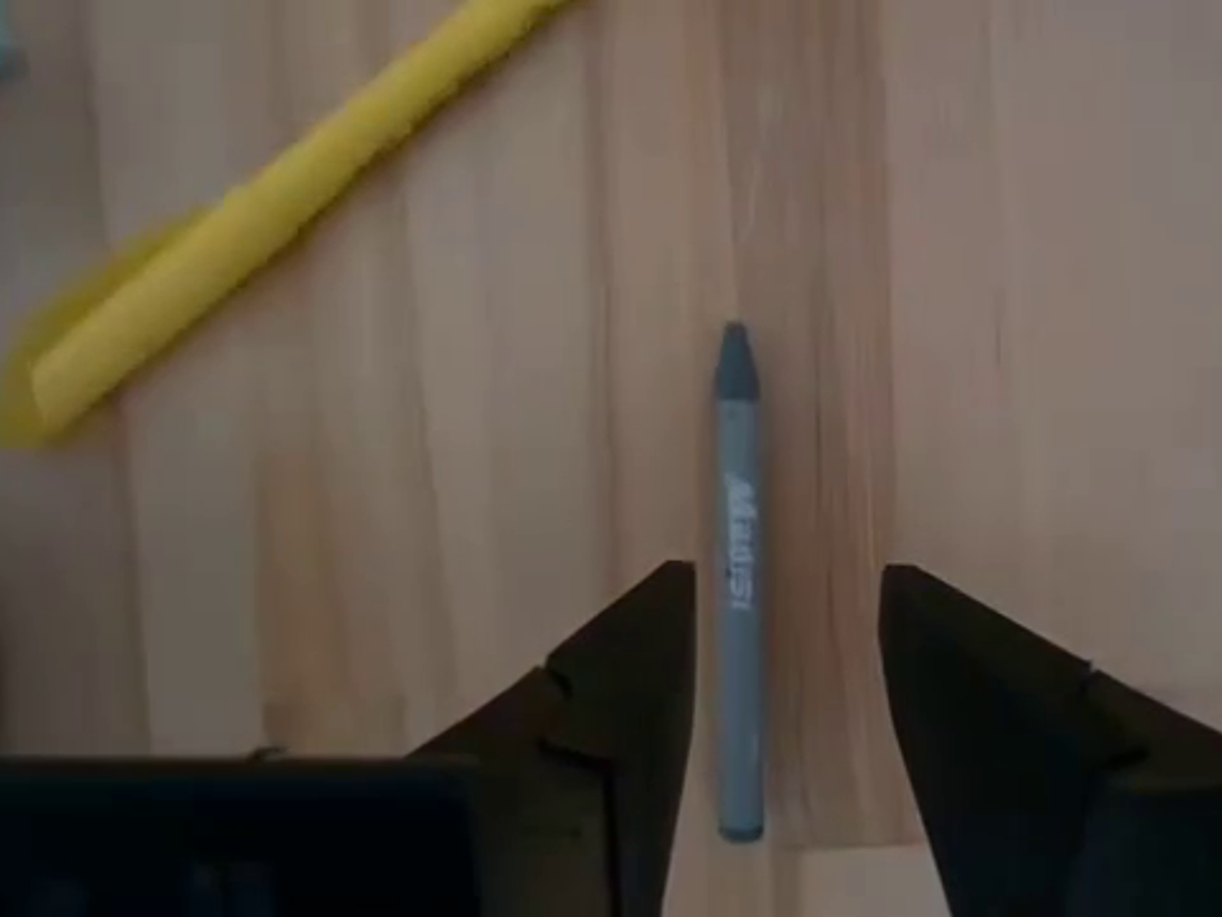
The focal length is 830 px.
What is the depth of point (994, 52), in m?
0.142
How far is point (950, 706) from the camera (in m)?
0.082
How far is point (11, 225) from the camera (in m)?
0.149
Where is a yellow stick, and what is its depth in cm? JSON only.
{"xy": [240, 217], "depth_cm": 14.0}
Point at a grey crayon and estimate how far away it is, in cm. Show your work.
Position in the image: (734, 574)
Opposite edges: (738, 324), (741, 841)
Span in the image = sqrt((741 - 738)^2 + (841 - 324)^2) = 517 px
Physical span: about 9.0 cm
Depth = focal length * physical span / span in the image = 830 * 9.0 / 517 = 14.4 cm
